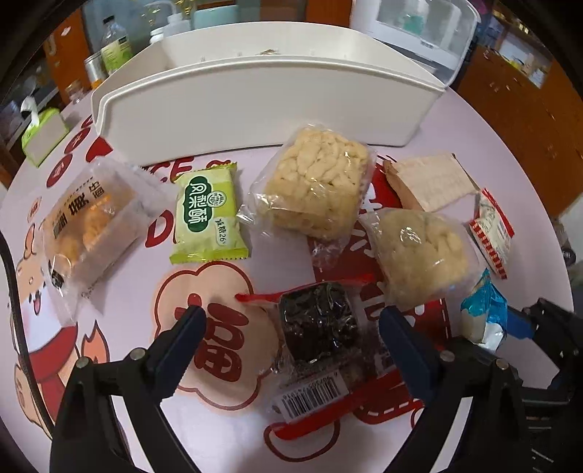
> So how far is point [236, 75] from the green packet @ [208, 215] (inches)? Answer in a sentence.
The actual distance between point [236, 75] and the green packet @ [208, 215] is close to 3.8 inches.
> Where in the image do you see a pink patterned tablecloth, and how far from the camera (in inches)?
[120, 328], 4.4 inches
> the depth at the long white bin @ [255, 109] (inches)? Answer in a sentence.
Measured from the camera, the long white bin @ [255, 109] is 5.6 inches away.
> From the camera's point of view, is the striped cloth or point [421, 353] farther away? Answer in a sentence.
I can't answer that: there isn't a striped cloth in the photo.
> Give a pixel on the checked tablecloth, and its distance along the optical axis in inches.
I don't see any checked tablecloth in this image.
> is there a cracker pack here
yes
